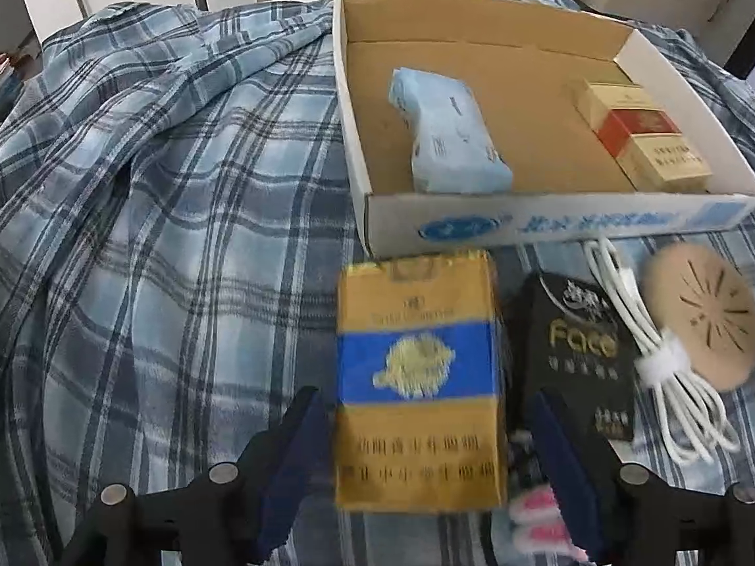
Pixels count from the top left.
Which half of the photo, left or right, would you crop off to get rid of the round tan disc?
Answer: Right
Is `depth(the round tan disc) - depth(the gold-and-blue cigarette pack @ column 420, row 434)` negative or positive?
Answer: Positive
From the camera, which is not to the right of the other, the light blue tissue pack @ column 453, row 158 or the black packet @ column 569, row 342?
Answer: The light blue tissue pack
Suppose the round tan disc and the gold-and-blue cigarette pack @ column 420, row 434 were shifted, keeping their distances from the camera, so it looked straight through both. Which would be at the back, the round tan disc or the gold-and-blue cigarette pack @ column 420, row 434?
Answer: The round tan disc
If tape were laid horizontally from the left edge of the picture, which would it reach using less tape, the gold-and-blue cigarette pack @ column 420, row 434 or the black packet @ column 569, row 342?
Answer: The gold-and-blue cigarette pack
Which way, rightward or leftward in the camera's view, must the gold-and-blue cigarette pack @ column 420, row 434 be slid to knock into the round tan disc?
Answer: Rightward
